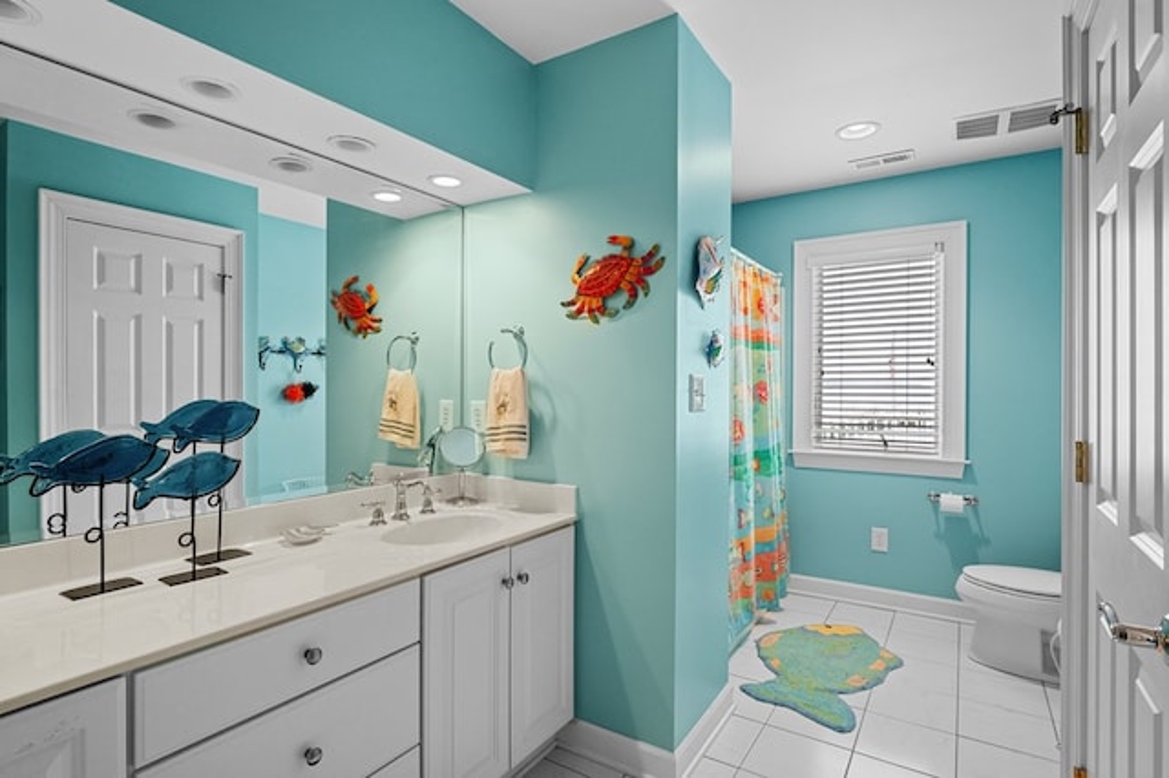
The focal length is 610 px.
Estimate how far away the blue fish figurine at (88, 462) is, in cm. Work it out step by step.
Endpoints: (38, 474), (156, 454)
True size ~ 25.7 cm
Size in the image = sqrt((156 - 38)**2 + (474 - 454)**2) = 120 px
Depth = focal length * true size / size in the image = 610 * 25.7 / 120 = 130.6 cm
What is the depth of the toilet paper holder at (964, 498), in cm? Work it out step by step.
Endpoints: (927, 497), (979, 501)
True size ~ 27.6 cm
Size in the image = sqrt((979 - 927)**2 + (501 - 497)**2) = 52 px
Depth = focal length * true size / size in the image = 610 * 27.6 / 52 = 323.8 cm
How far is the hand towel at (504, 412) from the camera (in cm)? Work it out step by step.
Endpoints: (507, 368), (507, 458)
True size ~ 33.2 cm
Size in the image = 458 - 368 = 90 px
Depth = focal length * true size / size in the image = 610 * 33.2 / 90 = 225.0 cm
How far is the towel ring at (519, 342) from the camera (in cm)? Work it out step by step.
Endpoints: (522, 326), (522, 369)
True size ~ 16.6 cm
Size in the image = 369 - 326 = 43 px
Depth = focal length * true size / size in the image = 610 * 16.6 / 43 = 235.5 cm
